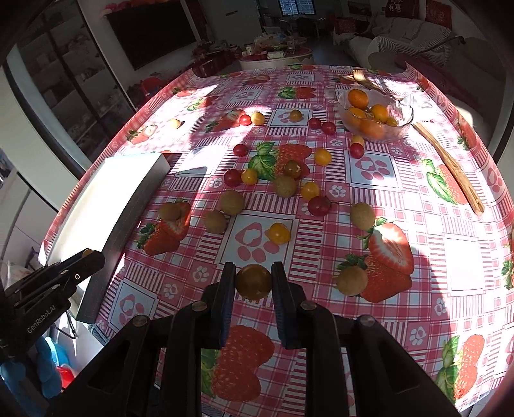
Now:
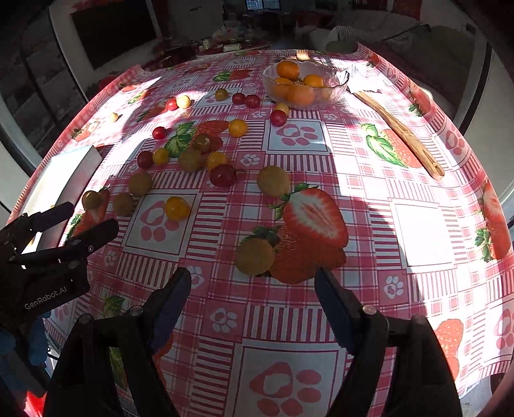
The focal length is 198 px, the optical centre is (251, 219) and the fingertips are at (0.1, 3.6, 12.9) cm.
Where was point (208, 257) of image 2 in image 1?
[309, 279]
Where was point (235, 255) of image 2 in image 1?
[334, 279]
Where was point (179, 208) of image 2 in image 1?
[283, 233]
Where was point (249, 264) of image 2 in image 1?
[349, 287]
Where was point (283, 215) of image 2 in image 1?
[369, 246]
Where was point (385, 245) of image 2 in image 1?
[437, 273]
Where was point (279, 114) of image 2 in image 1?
[358, 147]
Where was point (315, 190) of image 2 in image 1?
[391, 225]
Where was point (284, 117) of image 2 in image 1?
[361, 150]
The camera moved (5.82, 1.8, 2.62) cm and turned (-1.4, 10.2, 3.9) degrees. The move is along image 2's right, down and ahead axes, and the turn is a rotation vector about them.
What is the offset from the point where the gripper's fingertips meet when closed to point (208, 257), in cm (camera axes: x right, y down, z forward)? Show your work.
In image 1: (309, 279)
Lens distortion: too large to triangulate
Estimated depth ≈ 14.7 cm
Right of the camera ≈ -3.3 cm
Down from the camera ≈ 3.0 cm
From the fingertips = (right, down, depth) − fingertips = (-3.3, 3.0, 14.7) − (0.1, 3.6, 12.9) = (-3.4, -0.6, 1.8) cm
Between the fingers? no
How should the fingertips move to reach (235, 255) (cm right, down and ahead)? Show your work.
In image 1: (334, 279)
Lens distortion: too large to triangulate
Estimated depth ≈ 14.5 cm
Right of the camera = (x − centre x) × depth ÷ focal length = (235 − 251) × 14.5 ÷ 198 = -1.2 cm
Down from the camera = (y − centre y) × depth ÷ focal length = (255 − 219) × 14.5 ÷ 198 = 2.6 cm
From the fingertips = (right, down, depth) − fingertips = (-1.2, 2.6, 14.5) − (0.1, 3.6, 12.9) = (-1.3, -1.0, 1.6) cm
Between the fingers? no
